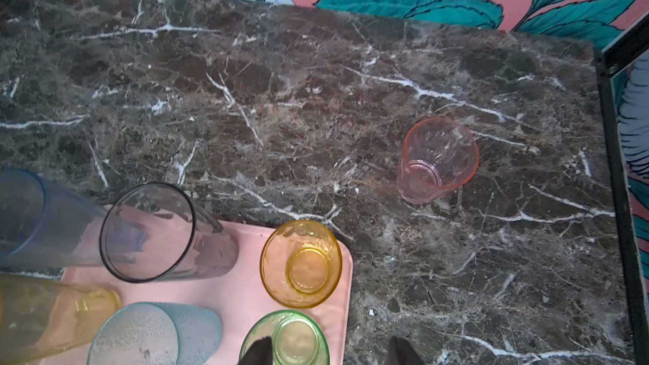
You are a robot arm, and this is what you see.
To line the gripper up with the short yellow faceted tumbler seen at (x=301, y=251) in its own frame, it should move 3.2 cm left and 12.4 cm down.
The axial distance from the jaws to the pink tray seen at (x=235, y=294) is 19.6 cm.
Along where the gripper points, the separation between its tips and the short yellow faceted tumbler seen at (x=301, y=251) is 22.9 cm.
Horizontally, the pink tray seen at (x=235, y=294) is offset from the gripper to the left.
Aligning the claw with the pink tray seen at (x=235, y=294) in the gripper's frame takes 11.9 cm left and 16.4 cm down.
